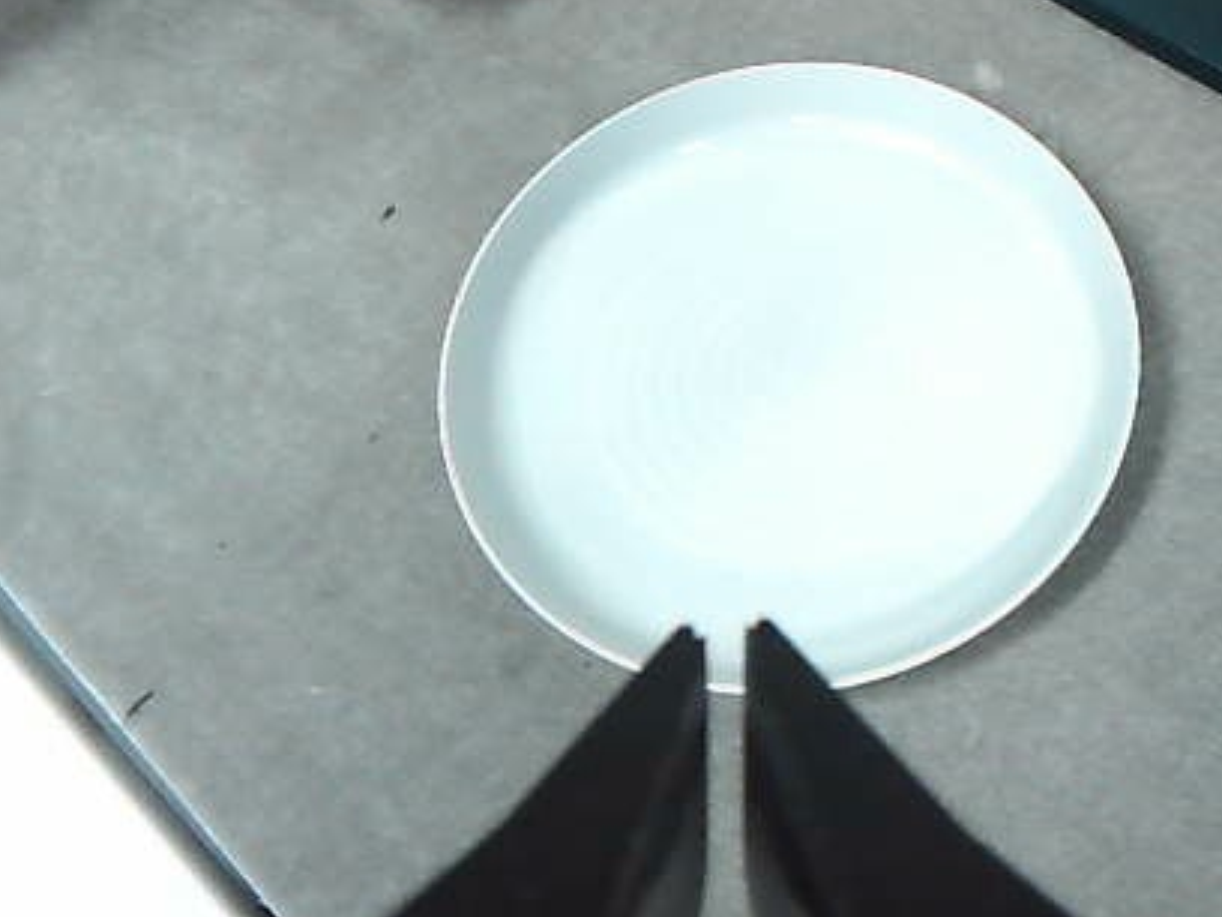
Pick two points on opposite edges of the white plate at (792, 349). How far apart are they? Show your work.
Actual size ≈ 18.4 cm
Opposite edges: (441, 376), (1136, 376)
Size in pixels = 1136 - 441 = 695 px
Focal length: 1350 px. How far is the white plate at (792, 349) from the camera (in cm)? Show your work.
Depth = focal length × actual size / size in pixels = 1350 × 18.4 / 695 = 35.7 cm
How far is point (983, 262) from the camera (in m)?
0.374
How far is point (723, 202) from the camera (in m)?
0.398
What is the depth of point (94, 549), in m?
0.386
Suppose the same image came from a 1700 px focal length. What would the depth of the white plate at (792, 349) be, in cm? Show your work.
Depth = focal length × actual size / size in pixels = 1700 × 18.4 / 695 = 45.0 cm
